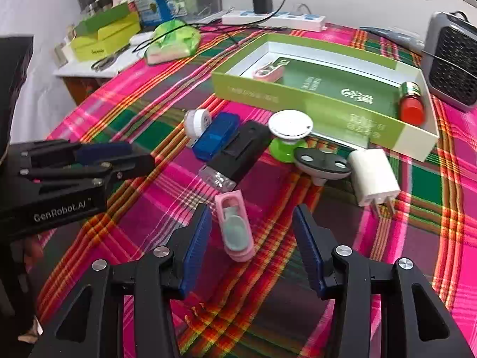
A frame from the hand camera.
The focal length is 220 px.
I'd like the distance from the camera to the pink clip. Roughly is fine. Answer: 12 centimeters
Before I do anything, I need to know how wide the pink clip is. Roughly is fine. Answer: 2 centimeters
